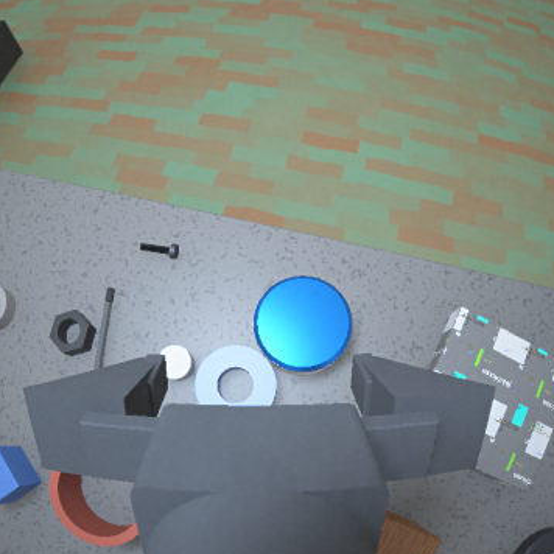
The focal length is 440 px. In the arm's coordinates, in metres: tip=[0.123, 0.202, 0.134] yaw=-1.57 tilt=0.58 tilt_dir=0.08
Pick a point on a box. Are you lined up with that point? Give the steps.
Box: pixel (517, 392)
Where the gripper would land: (272, 400)
Offset right in the image ≈ 0.222 m
Offset up in the image ≈ -0.011 m
Image right, in the arm's axes = (cos(yaw), sin(yaw)) = (cos(-1.57), sin(-1.57)) = (0.001, -1.000)
Image up, in the arm's axes = (-sin(yaw), cos(yaw)) = (1.000, 0.001)
Move = offset right * image right + offset up * image up = 0.222 * (0.001, -1.000) + (-0.011) * (1.000, 0.001) = (-0.011, -0.222) m
New position = tip + move = (0.123, 0.202) + (-0.011, -0.222) = (0.112, -0.020) m
Distance to move = sqrt((-0.011)^2 + (-0.222)^2) = 0.222 m
Lined up (within 0.02 m)? 0.222 >= 0.02, so no
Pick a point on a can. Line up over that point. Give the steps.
Can: pixel (302, 324)
Where the gripper would land: (272, 400)
Offset right in the image ≈ 0.026 m
Offset up in the image ≈ 0.063 m
Image right, in the arm's axes = (cos(yaw), sin(yaw)) = (cos(-1.57), sin(-1.57)) = (0.001, -1.000)
Image up, in the arm's axes = (-sin(yaw), cos(yaw)) = (1.000, 0.001)
Move = offset right * image right + offset up * image up = 0.026 * (0.001, -1.000) + 0.063 * (1.000, 0.001) = (0.063, -0.026) m
New position = tip + move = (0.123, 0.202) + (0.063, -0.026) = (0.186, 0.176) m
Distance to move = sqrt(0.063^2 + (-0.026)^2) = 0.068 m
Already lined up (within 0.02 m)? 0.068 >= 0.02, so no
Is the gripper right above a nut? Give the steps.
Nut: pixel (64, 327)
Where the gripper would land: (272, 400)
Offset right in the image ≈ -0.204 m
Offset up in the image ≈ 0.062 m
Image right, in the arm's axes = (cos(yaw), sin(yaw)) = (cos(-1.57), sin(-1.57)) = (0.001, -1.000)
Image up, in the arm's axes = (-sin(yaw), cos(yaw)) = (1.000, 0.001)
Move = offset right * image right + offset up * image up = -0.204 * (0.001, -1.000) + 0.062 * (1.000, 0.001) = (0.062, 0.204) m
New position = tip + move = (0.123, 0.202) + (0.062, 0.204) = (0.185, 0.406) m
Distance to move = sqrt(0.062^2 + 0.204^2) = 0.213 m
Lined up (within 0.02 m)? 0.213 >= 0.02, so no
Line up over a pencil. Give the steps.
Pencil: pixel (105, 327)
Where the gripper would land: (272, 400)
Offset right in the image ≈ -0.160 m
Offset up in the image ≈ 0.064 m
Image right, in the arm's axes = (cos(yaw), sin(yaw)) = (cos(-1.57), sin(-1.57)) = (0.001, -1.000)
Image up, in the arm's axes = (-sin(yaw), cos(yaw)) = (1.000, 0.001)
Move = offset right * image right + offset up * image up = -0.160 * (0.001, -1.000) + 0.064 * (1.000, 0.001) = (0.064, 0.160) m
New position = tip + move = (0.123, 0.202) + (0.064, 0.160) = (0.187, 0.362) m
Distance to move = sqrt(0.064^2 + 0.160^2) = 0.172 m
Already lined up (within 0.02 m)? 0.172 >= 0.02, so no
